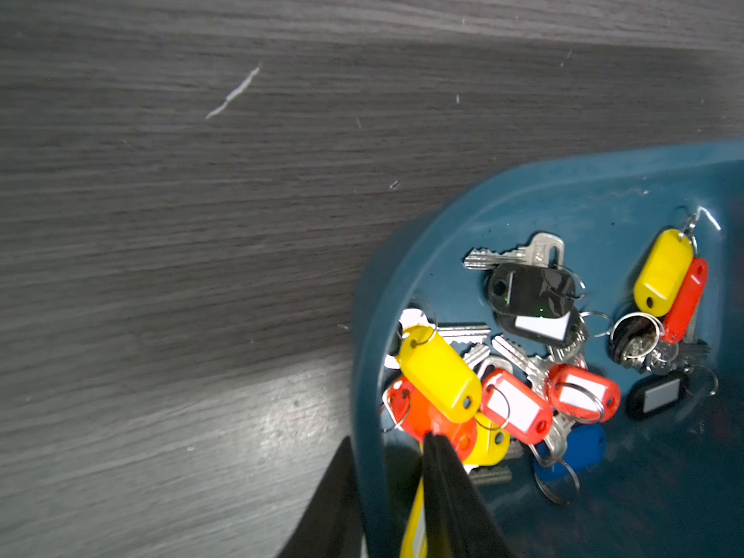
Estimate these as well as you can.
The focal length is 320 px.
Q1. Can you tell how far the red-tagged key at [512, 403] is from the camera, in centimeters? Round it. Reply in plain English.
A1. That's 14cm.

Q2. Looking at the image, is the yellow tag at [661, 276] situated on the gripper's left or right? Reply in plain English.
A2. Easy: right.

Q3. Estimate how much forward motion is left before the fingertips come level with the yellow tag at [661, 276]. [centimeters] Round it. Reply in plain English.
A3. The yellow tag at [661, 276]: 8cm.

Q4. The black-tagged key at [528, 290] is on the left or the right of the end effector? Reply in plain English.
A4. Right, no doubt.

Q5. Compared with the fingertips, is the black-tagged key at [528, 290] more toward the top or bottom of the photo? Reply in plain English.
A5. The black-tagged key at [528, 290] is nearer the top of the photo than the fingertips.

